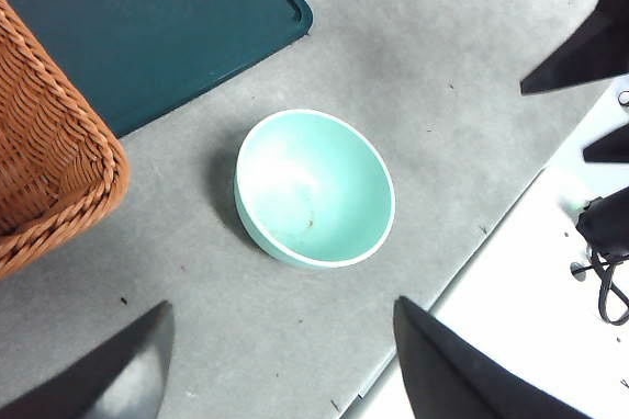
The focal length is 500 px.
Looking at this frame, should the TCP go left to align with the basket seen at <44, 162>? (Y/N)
Y

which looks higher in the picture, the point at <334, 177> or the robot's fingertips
the point at <334, 177>

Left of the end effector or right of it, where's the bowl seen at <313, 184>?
right

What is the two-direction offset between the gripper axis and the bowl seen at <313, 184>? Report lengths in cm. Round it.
2 to the right; 7 down

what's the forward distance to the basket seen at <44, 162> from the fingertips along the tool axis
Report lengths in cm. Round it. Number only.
20

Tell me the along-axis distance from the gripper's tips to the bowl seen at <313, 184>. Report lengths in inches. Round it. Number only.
11

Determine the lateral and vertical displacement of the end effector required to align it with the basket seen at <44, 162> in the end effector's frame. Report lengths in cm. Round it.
16 to the left; 2 down

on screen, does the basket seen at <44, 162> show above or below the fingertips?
above

